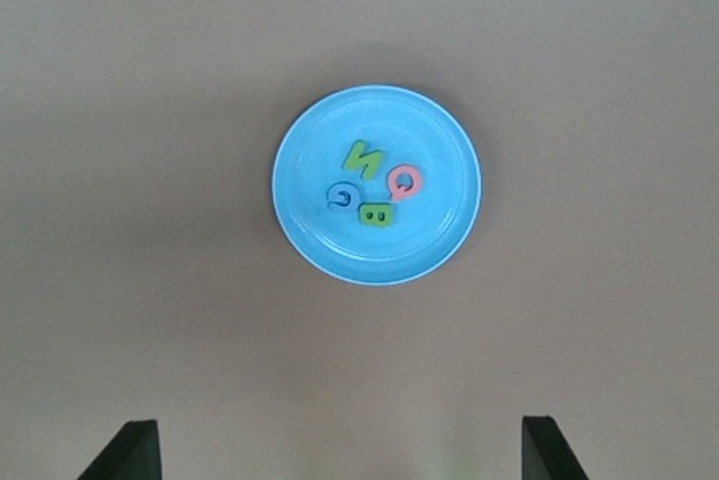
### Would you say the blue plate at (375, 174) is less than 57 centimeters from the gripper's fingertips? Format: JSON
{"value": true}

